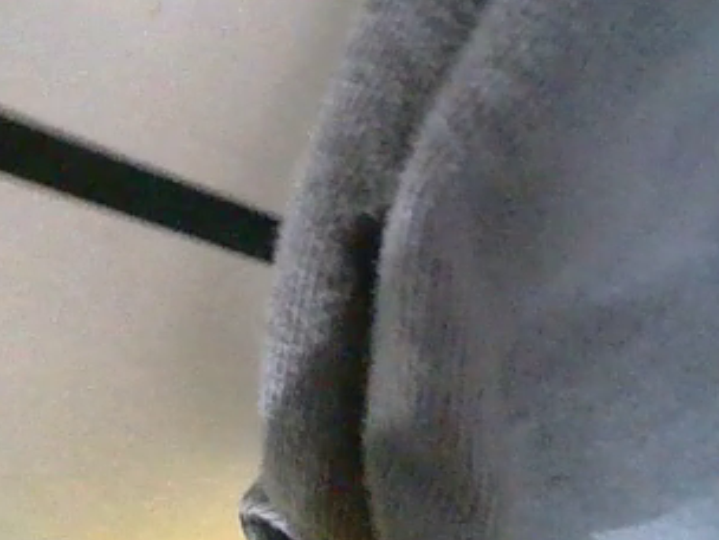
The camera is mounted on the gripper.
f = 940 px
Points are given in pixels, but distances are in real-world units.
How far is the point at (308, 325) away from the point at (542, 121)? Around 28 millimetres.
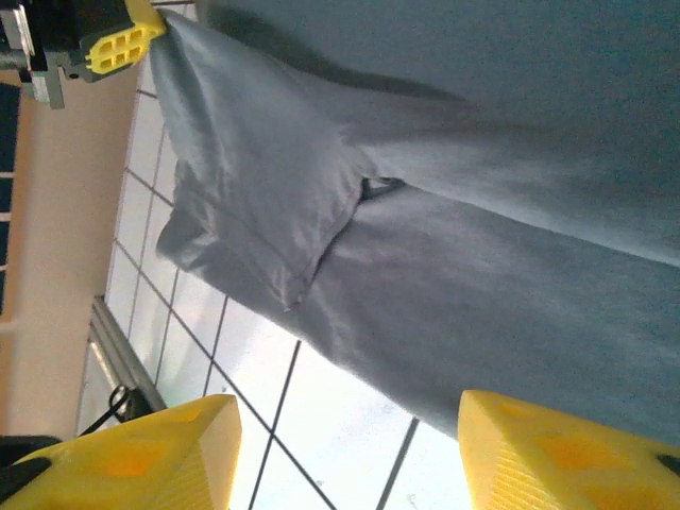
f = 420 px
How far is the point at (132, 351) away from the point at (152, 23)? Around 384 millimetres.
